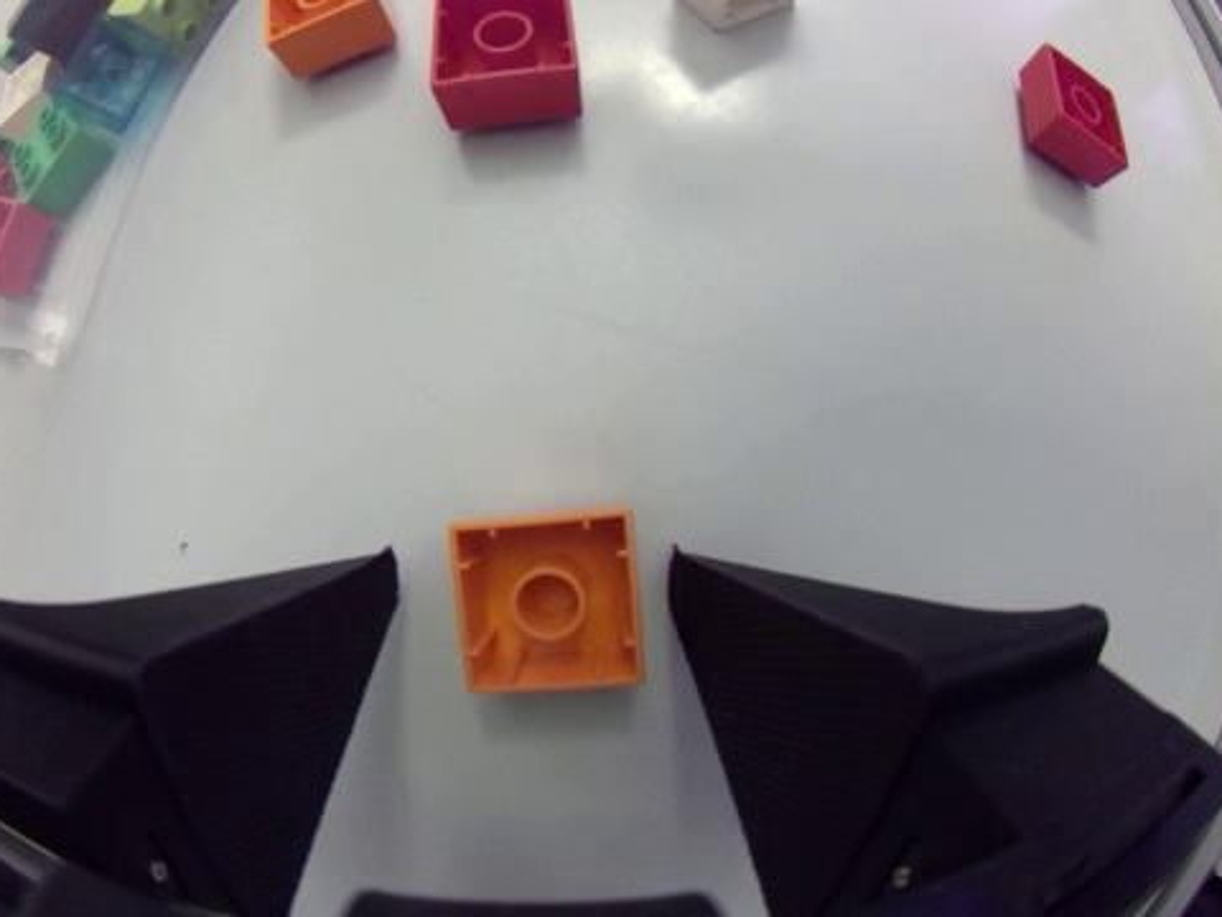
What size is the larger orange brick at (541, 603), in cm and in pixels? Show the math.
Actual span ≈ 3.2 cm
Endpoints: (460, 610), (638, 595)
Span in the image = sqrt((638 - 460)^2 + (610 - 595)^2) = 179 px
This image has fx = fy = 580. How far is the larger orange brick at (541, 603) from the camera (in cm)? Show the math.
Distance from the camera = focal length * actual span / span in the image = 580 * 3.2 / 179 = 10.4 cm
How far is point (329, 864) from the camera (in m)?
0.116
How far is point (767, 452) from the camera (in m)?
0.114
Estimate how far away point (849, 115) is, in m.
0.118
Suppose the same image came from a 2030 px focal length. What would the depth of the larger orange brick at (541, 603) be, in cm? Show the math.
Distance from the camera = focal length * actual span / span in the image = 2030 * 3.2 / 179 = 36.3 cm
